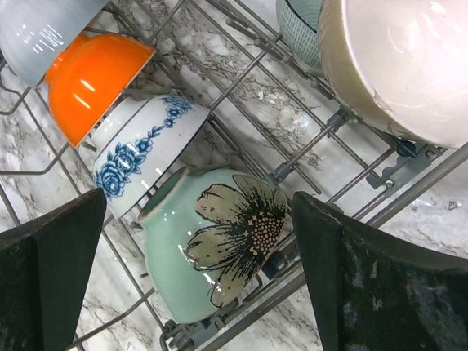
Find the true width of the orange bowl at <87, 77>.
approximately 3.7 inches
